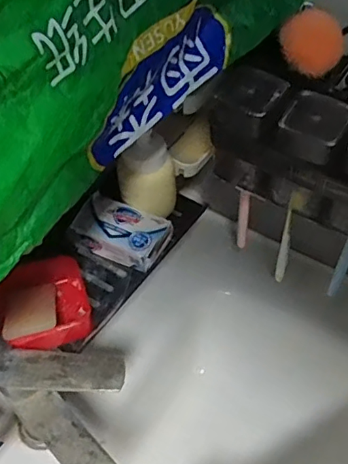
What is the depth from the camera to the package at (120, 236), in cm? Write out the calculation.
Edge pixels: (75, 216), (162, 251)
Real size across the view ≈ 10.5 cm
Apparent size = √((162 - 75)² + (251 - 216)²) = 94 px
Focal length ≈ 510 px
Depth = focal length × real size / apparent size = 510 × 10.5 / 94 = 57.0 cm
